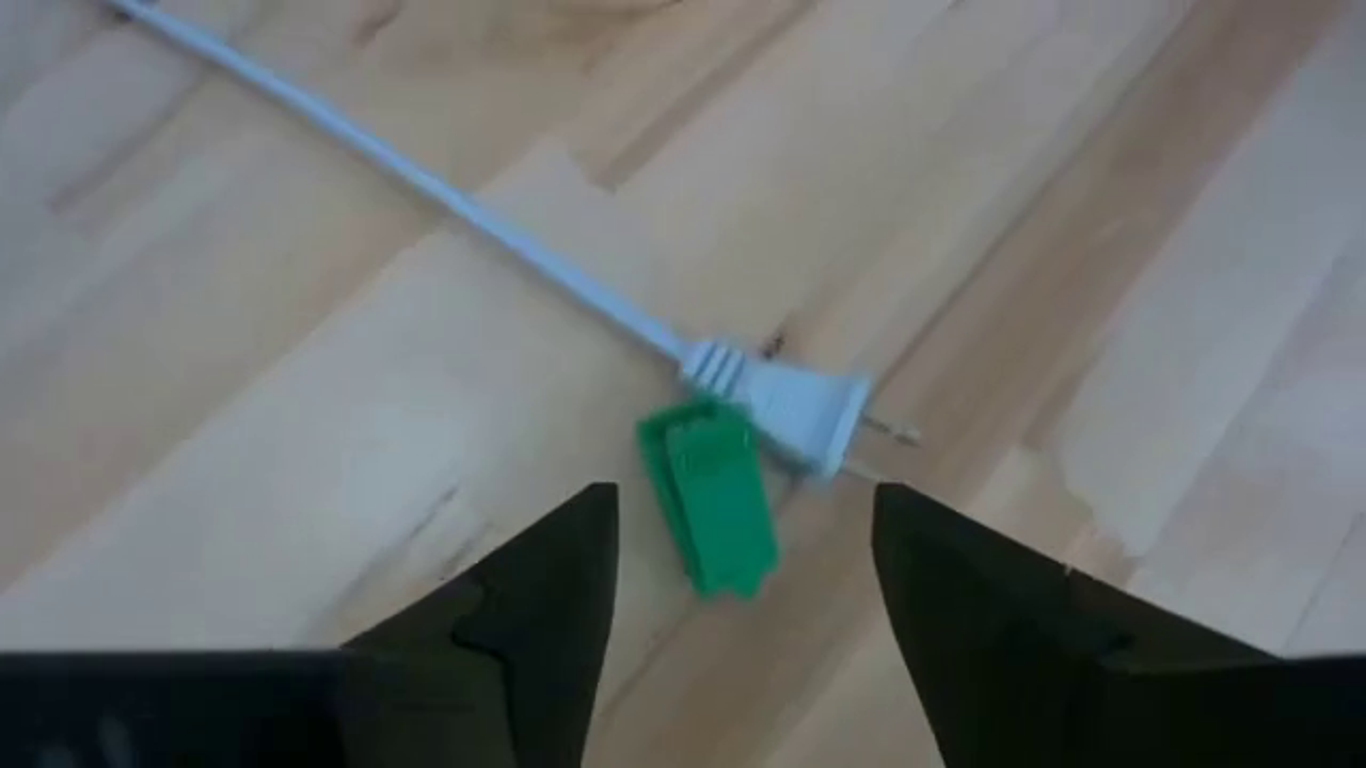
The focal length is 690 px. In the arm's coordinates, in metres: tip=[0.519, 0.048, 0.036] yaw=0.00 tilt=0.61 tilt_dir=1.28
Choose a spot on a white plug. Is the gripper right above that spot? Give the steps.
White plug: pixel (807, 417)
Spot straight below the gripper: (716, 518)
Gap right in the picture: about 0.021 m
Gap up in the picture: about 0.022 m
Picture right, in the arm's axes = (cos(yaw), sin(yaw)) = (cos(0.00), sin(0.00)) = (1.000, 0.000)
Picture up, in the arm's axes = (-sin(yaw), cos(yaw)) = (0.000, 1.000)
Move = gap right * picture right + gap up * picture up = 0.021 * (1.000, 0.000) + 0.022 * (0.000, 1.000) = (0.021, 0.022) m
Goal = tip + move = (0.519, 0.048) + (0.021, 0.022) = (0.540, 0.070) m
Length of the move = sqrt(0.021^2 + 0.022^2) = 0.030 m
Lined up (within 0.02 m)? 0.030 >= 0.02, so no
